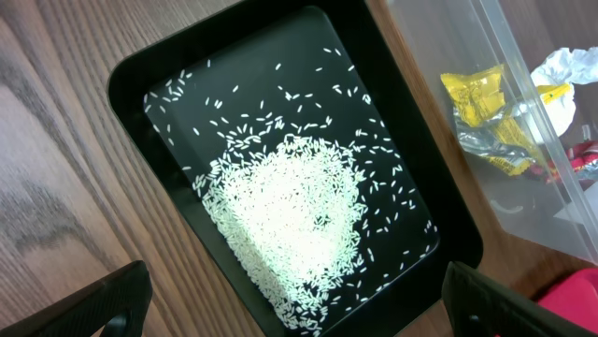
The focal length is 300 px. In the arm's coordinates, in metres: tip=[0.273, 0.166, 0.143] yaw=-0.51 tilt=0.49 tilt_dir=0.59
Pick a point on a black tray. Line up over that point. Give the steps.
Black tray: at (391, 309)
Going straight down, the gripper lands at: (253, 208)
Gap right in the picture: about 0.114 m
Gap up in the picture: about -0.087 m
Picture right, in the arm's axes = (cos(yaw), sin(yaw)) = (cos(-0.51), sin(-0.51)) = (0.873, -0.488)
Picture up, in the arm's axes = (-sin(yaw), cos(yaw)) = (0.488, 0.873)
Move = gap right * picture right + gap up * picture up = 0.114 * (0.873, -0.488) + (-0.087) * (0.488, 0.873) = (0.057, -0.132) m
Goal = tip + move = (0.273, 0.166) + (0.057, -0.132) = (0.330, 0.034) m
Length of the move = sqrt(0.057^2 + (-0.132)^2) = 0.144 m
Lined up before the move (within 0.02 m)? 0.144 >= 0.02, so no
